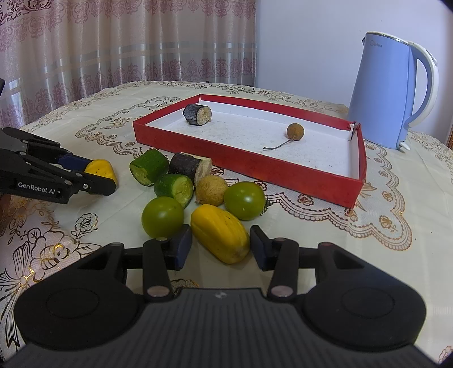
the red tray near x=328, y=157 depth (from camera):
268 millimeters
width of the brown round fruit near x=294, y=132:
27 millimeters
nearer to lens (the cream embroidered cloth near x=398, y=226 / the blue kettle near x=381, y=105):
The cream embroidered cloth
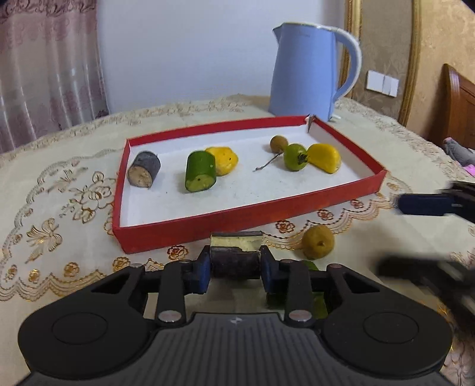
the blue kettle near x=305, y=77 depth (from camera):
402 millimeters
width of the green chunk near x=200, y=177:
31 millimeters
